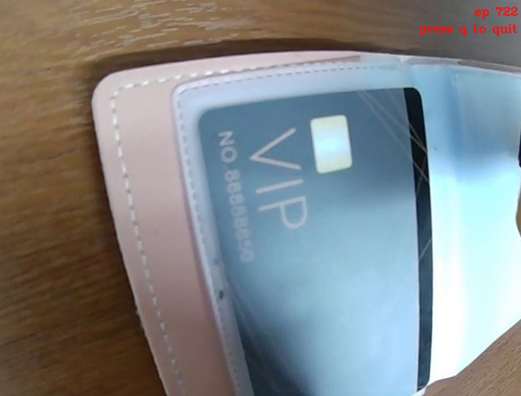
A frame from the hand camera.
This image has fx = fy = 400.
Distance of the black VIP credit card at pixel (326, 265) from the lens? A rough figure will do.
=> 9 cm
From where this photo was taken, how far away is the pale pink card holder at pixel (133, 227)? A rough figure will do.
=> 7 cm
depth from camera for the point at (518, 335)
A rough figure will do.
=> 15 cm
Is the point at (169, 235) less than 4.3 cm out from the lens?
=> no
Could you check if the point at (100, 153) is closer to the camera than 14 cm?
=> yes
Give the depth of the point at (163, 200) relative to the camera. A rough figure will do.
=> 7 cm
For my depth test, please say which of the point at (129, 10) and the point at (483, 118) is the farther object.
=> the point at (483, 118)
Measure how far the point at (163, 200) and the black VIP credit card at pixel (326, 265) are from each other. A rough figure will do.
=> 4 cm
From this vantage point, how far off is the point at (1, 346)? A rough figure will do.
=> 6 cm
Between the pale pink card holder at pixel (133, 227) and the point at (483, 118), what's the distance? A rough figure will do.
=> 11 cm
